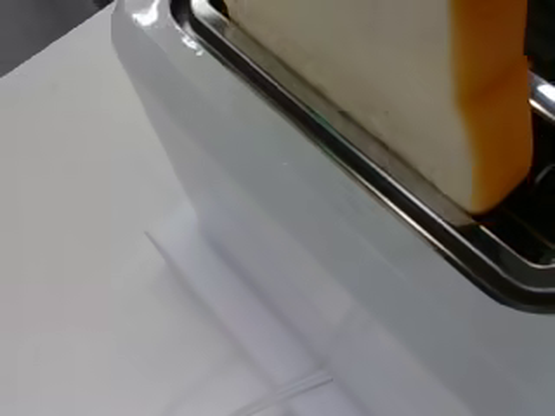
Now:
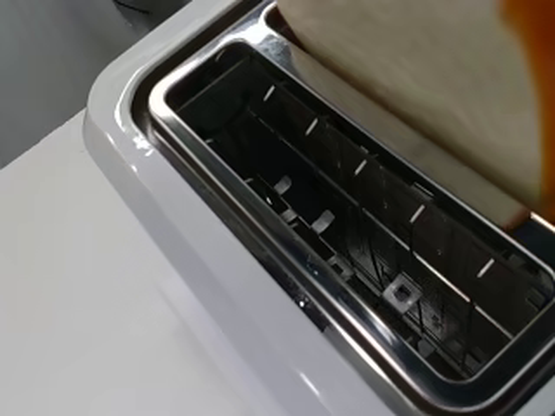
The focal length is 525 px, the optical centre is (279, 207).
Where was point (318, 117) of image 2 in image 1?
moved
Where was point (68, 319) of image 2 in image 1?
[45, 261]
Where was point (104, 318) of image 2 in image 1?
[85, 259]
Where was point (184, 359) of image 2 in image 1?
[174, 298]
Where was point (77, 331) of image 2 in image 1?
[55, 273]
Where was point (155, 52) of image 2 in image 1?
out of view
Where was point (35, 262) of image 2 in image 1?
[4, 202]
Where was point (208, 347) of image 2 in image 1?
[200, 286]
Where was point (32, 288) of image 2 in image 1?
out of view
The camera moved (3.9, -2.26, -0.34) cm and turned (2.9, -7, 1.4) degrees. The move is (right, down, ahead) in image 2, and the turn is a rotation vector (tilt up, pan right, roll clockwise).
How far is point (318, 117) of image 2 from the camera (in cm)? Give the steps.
Match in image 1: it moved, so can't triangulate
Depth ~ 17.9 cm
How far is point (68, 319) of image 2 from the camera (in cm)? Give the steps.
Match in image 1: (45, 261)
Lens distortion: small
Without the rotation = (45, 261) rotated by (-2.9, 7, -1.4) degrees = (119, 290)
Disparity in x = 119 - 68 = 51 px
Pixels from centre = 119 - 279 = -160 px
Depth = (focal length * move right - pixels from centre * move ahead) / disparity = (525 * 3.9 - (-160) * (-0.34)) / 51 = (2047.5 - 54.4) / 51 = 1993.1 / 51 = 39.1 cm
